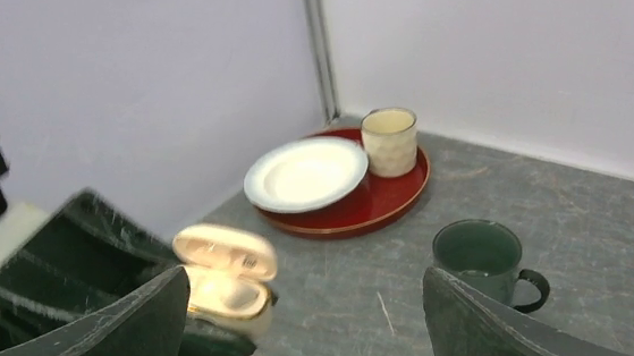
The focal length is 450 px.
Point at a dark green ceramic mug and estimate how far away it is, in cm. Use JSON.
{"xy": [478, 251], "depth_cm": 51.8}
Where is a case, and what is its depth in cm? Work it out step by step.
Pixel: (230, 262)
Opposite edges: (216, 325), (228, 227)
Apparent size = √((228 - 216)² + (325 - 227)²) = 99 px
True size ≈ 4.6 cm
Distance from the camera = focal length · true size / apparent size = 450 · 4.6 / 99 = 20.9 cm
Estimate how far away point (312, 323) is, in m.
0.544
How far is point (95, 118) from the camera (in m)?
0.654
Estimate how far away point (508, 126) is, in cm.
75.1
